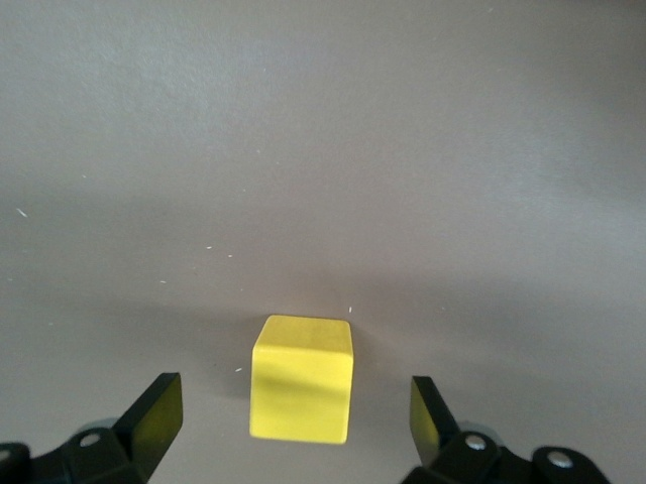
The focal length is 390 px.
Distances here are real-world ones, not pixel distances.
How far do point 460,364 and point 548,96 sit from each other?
0.537 feet

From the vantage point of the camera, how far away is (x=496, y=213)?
225 millimetres

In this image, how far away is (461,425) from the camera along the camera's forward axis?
245mm

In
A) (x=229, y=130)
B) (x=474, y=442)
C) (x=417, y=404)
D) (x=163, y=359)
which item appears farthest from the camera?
(x=163, y=359)

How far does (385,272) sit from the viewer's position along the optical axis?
0.231 metres

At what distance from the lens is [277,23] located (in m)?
0.210

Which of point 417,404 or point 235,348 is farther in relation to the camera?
point 235,348

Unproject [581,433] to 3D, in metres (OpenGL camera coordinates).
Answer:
(0.163, -0.121, -0.247)

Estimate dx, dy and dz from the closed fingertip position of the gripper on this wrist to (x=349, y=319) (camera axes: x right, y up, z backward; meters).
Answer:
(0.025, 0.014, -0.071)

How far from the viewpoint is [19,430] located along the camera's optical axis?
246 millimetres

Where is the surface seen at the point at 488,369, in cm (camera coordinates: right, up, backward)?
(10.0, -7.8, -24.0)

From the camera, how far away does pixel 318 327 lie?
217 millimetres

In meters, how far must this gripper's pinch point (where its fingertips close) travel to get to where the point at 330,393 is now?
0.028

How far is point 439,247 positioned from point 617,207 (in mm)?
106

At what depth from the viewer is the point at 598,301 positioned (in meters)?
0.234

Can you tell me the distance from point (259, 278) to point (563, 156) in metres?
0.189

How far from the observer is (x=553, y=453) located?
0.321ft

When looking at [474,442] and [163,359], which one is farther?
[163,359]

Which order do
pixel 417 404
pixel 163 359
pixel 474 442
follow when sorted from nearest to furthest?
1. pixel 474 442
2. pixel 417 404
3. pixel 163 359

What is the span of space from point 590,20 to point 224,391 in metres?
0.299

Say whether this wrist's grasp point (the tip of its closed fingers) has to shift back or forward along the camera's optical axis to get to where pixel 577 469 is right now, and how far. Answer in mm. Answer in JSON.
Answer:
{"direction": "back", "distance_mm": 72}

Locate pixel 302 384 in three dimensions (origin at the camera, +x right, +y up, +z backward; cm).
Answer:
(-1.1, -6.7, -18.5)

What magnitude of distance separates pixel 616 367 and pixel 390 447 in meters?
0.149

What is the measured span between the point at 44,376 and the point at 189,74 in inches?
8.05

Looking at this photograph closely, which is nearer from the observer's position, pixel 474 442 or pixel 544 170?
pixel 474 442

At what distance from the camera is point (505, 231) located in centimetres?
22.7

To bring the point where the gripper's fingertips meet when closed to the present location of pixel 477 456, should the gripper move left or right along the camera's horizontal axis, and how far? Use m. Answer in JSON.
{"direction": "right", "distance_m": 0.050}
